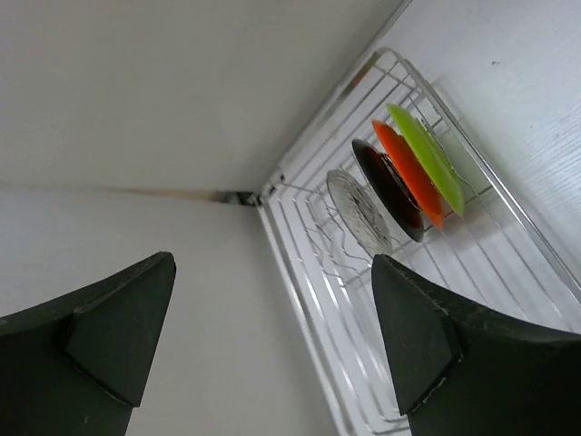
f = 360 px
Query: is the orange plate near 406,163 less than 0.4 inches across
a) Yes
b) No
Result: b
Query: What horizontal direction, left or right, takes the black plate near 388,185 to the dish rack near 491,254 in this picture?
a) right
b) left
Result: a
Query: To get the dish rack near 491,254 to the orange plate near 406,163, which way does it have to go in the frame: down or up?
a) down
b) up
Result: b
